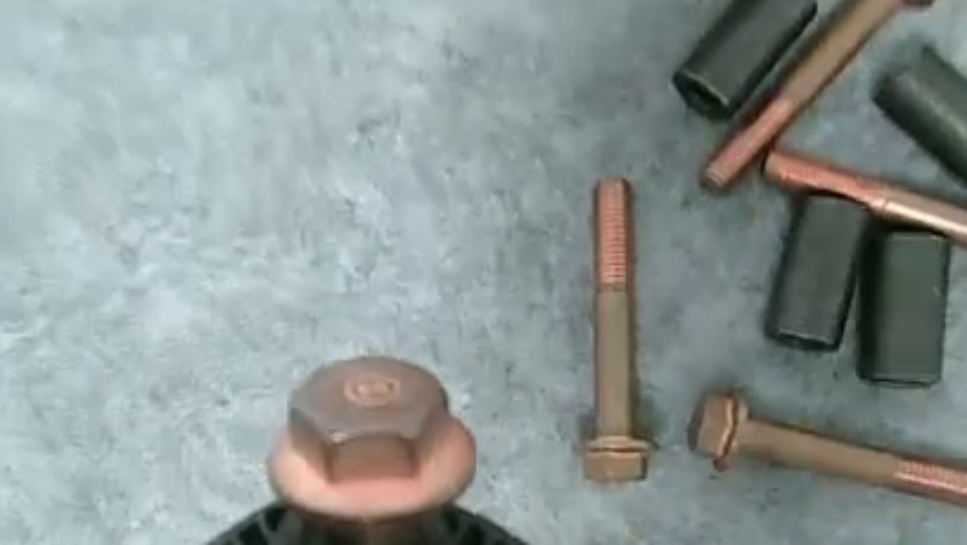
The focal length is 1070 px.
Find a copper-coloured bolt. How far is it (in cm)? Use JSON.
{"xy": [615, 458], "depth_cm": 25.2}
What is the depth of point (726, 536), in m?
0.263
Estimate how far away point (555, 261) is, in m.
0.273
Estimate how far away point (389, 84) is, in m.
0.281
